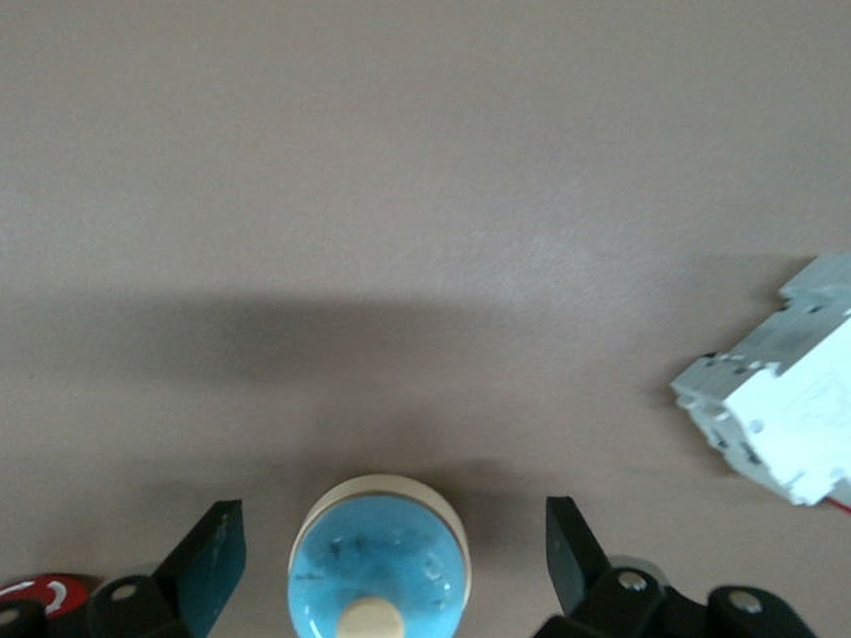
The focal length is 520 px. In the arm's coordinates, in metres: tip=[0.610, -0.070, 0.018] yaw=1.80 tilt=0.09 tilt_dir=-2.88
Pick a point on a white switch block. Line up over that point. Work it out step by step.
White switch block: pixel (779, 404)
Going straight down, the gripper lands at: (396, 498)
Offset right in the image ≈ 0.116 m
Offset up in the image ≈ 0.034 m
Image right, in the arm's axes = (cos(yaw), sin(yaw)) = (cos(1.80), sin(1.80)) = (-0.227, 0.974)
Image up, in the arm's axes = (-sin(yaw), cos(yaw)) = (-0.974, -0.227)
Move = offset right × image right + offset up × image up = 0.116 × (-0.227, 0.974) + 0.034 × (-0.974, -0.227) = (-0.059, 0.105) m
Goal = tip + move = (0.610, -0.070) + (-0.059, 0.105) = (0.551, 0.035) m
Distance to move = √((-0.059)² + 0.105²) = 0.120 m
Lined up before the move (within 0.02 m)? 0.120 ≥ 0.02, so no
